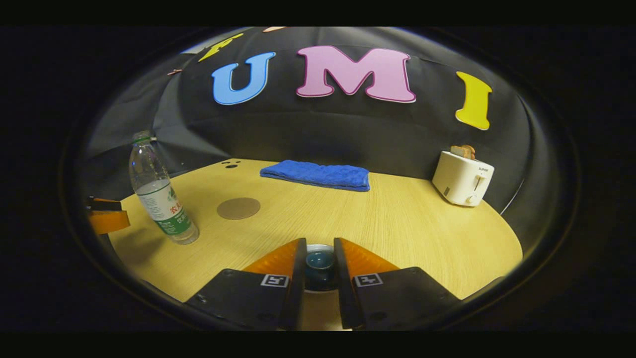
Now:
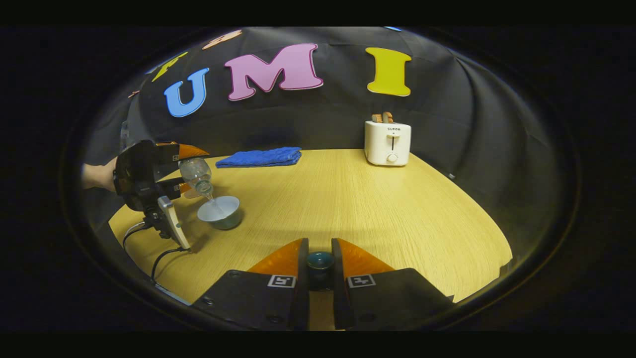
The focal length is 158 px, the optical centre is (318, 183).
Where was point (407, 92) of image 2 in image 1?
[487, 126]
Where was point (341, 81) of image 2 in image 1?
[432, 102]
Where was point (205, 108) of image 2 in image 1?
[261, 99]
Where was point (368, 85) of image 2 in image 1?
[457, 112]
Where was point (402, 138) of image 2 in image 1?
[485, 180]
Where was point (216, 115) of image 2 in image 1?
[273, 111]
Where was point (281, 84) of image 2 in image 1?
[368, 90]
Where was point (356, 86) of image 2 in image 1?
[445, 111]
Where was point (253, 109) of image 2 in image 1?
[322, 112]
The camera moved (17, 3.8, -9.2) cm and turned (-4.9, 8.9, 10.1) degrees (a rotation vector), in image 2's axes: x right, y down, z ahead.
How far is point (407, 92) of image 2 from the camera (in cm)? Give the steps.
In image 1: (487, 126)
Lens distortion: too large to triangulate
Depth by eye ≈ 45.9 cm
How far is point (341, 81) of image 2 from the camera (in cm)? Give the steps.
In image 1: (432, 102)
Lens distortion: too large to triangulate
Depth by eye ≈ 46.8 cm
